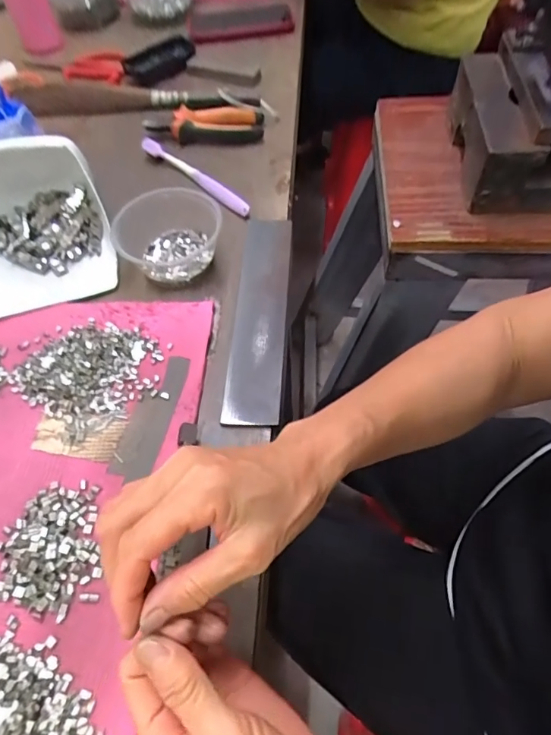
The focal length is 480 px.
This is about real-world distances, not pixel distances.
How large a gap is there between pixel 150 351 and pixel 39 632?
23.0 centimetres

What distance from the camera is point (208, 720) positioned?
20.5 centimetres

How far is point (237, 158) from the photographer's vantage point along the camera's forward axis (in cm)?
58.4

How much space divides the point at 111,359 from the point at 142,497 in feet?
0.732

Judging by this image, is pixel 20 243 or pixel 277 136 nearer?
pixel 20 243

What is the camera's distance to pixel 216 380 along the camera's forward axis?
430 mm

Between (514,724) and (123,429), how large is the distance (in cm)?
36.6

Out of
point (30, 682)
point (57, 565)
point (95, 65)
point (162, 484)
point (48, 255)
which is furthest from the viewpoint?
point (95, 65)

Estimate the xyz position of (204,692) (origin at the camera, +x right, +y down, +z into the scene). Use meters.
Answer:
(-0.032, 0.146, 0.211)

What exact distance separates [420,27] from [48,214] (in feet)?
3.043

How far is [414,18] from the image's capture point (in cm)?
103.1

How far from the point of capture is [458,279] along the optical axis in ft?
1.992

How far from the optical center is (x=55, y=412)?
15.88 inches

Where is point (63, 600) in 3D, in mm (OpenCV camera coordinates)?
(-146, 161, 324)

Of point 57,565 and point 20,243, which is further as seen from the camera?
point 20,243

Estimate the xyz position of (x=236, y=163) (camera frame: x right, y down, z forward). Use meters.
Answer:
(-0.046, -0.240, 0.570)

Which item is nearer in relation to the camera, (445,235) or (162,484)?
(162,484)

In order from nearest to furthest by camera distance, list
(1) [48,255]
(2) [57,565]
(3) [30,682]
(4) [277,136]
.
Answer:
(3) [30,682] → (2) [57,565] → (1) [48,255] → (4) [277,136]

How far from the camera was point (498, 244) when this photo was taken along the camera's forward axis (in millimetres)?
564

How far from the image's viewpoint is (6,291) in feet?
1.579

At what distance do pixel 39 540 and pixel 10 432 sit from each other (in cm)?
10.7

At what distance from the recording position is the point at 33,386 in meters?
0.413

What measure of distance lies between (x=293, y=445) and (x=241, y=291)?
9.87 inches
